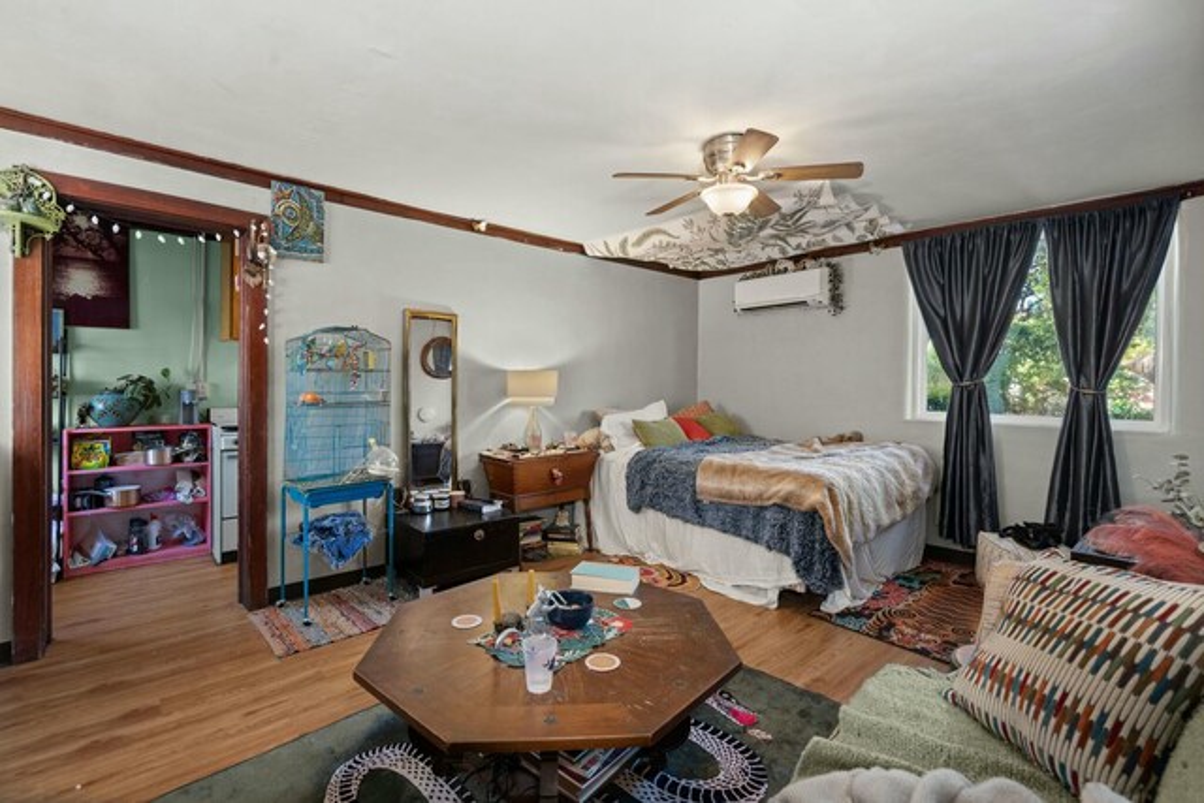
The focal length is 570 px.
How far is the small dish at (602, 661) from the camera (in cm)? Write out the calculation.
Edges: (584, 662), (621, 662)
Real size ≈ 10.4 cm
Apparent size = 621 − 584 = 37 px
Distance = focal length × real size / apparent size = 570 × 10.4 / 37 = 160.2 cm
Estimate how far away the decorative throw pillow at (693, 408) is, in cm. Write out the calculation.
Edges: (674, 416), (712, 405)
Real size ≈ 36.7 cm
Apparent size = √((712 − 674)² + (416 − 405)²) = 40 px
Distance = focal length × real size / apparent size = 570 × 36.7 / 40 = 523.0 cm
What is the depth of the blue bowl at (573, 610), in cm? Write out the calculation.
Edges: (547, 607), (594, 607)
Real size ≈ 14.6 cm
Apparent size = 594 − 547 = 47 px
Distance = focal length × real size / apparent size = 570 × 14.6 / 47 = 177.1 cm
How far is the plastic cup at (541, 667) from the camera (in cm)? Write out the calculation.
Edges: (538, 633), (543, 695)
Real size ≈ 15.7 cm
Apparent size = √((543 − 538)² + (695 − 633)²) = 62 px
Distance = focal length × real size / apparent size = 570 × 15.7 / 62 = 144.3 cm
